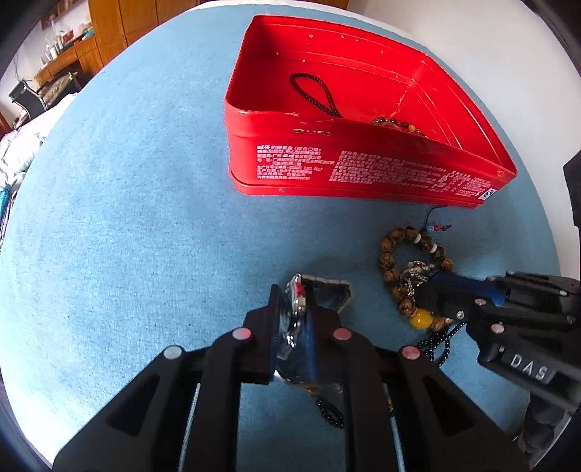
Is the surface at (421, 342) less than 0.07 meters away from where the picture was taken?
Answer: No
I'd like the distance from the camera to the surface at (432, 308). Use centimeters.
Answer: Approximately 10.7 centimeters
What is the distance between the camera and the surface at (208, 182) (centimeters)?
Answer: Approximately 13.3 centimeters
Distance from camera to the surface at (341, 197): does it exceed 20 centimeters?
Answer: No
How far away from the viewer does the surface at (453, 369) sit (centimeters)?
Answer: Approximately 10.5 centimeters
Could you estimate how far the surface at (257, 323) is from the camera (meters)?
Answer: Approximately 0.086 meters
